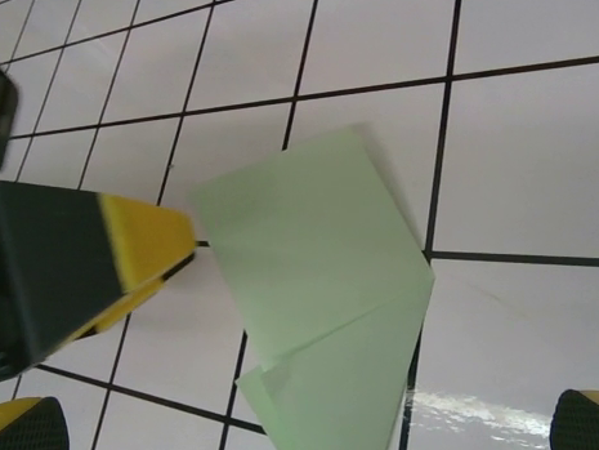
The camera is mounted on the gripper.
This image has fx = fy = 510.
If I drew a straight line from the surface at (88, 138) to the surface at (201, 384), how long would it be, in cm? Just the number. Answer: 25.4
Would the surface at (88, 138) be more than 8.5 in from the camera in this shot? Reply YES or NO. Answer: YES
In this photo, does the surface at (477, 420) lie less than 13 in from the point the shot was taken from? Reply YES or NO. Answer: YES
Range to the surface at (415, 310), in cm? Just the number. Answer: 24.7
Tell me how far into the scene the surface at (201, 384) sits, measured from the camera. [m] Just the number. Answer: 0.295
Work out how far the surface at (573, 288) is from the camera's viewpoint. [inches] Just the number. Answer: 8.5
